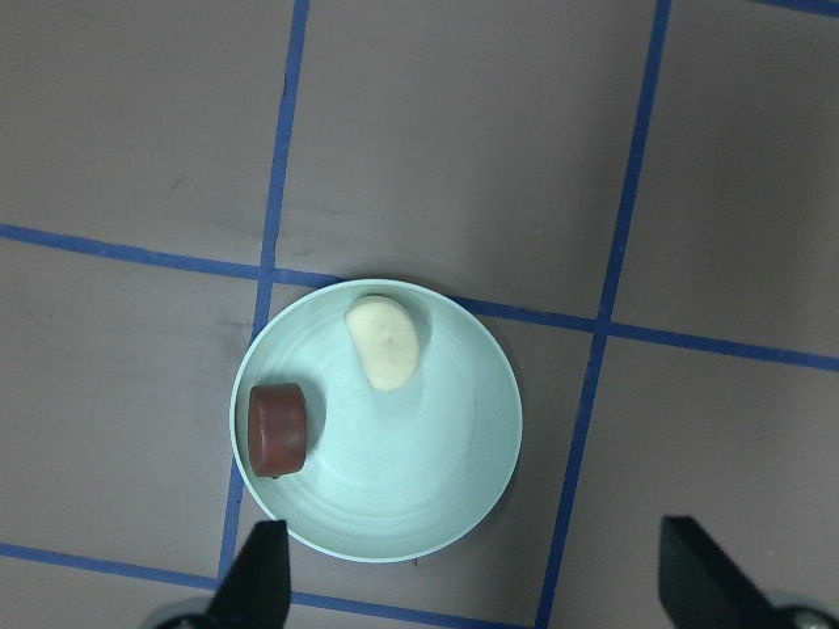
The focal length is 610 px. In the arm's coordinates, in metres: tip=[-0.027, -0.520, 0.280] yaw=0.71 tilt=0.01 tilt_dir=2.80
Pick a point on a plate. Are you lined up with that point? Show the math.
Plate: pixel (409, 465)
Where the gripper would land: (442, 359)
Error right in the picture ≈ -0.025 m
Error up in the picture ≈ -0.078 m
Picture right, in the arm's axes = (cos(yaw), sin(yaw)) = (cos(0.71), sin(0.71)) = (0.758, 0.652)
Picture up, in the arm's axes = (-sin(yaw), cos(yaw)) = (-0.652, 0.758)
Move = error right × picture right + error up × picture up = -0.025 × (0.758, 0.652) + (-0.078) × (-0.652, 0.758) = (0.032, -0.075) m
New position = tip + move = (-0.027, -0.520) + (0.032, -0.075) = (0.005, -0.595) m
Length of the move = √(0.032² + (-0.075)²) = 0.082 m
Lined up (within 0.02 m)? 0.082 ≥ 0.02, so no
